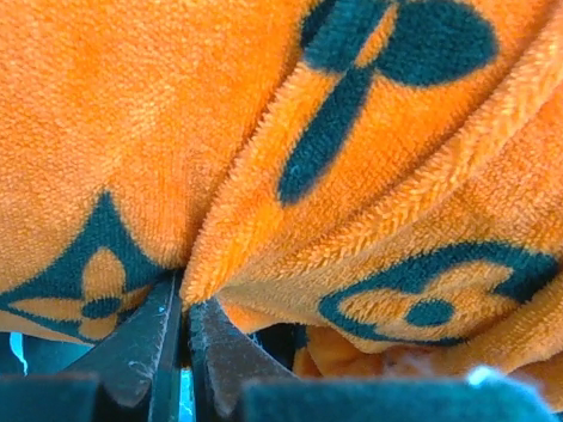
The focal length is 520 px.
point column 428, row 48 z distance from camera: 10.6 cm
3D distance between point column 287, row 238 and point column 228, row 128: 3.2 cm
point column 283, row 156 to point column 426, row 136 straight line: 3.0 cm
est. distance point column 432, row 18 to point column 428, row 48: 0.5 cm
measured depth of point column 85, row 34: 9.1 cm
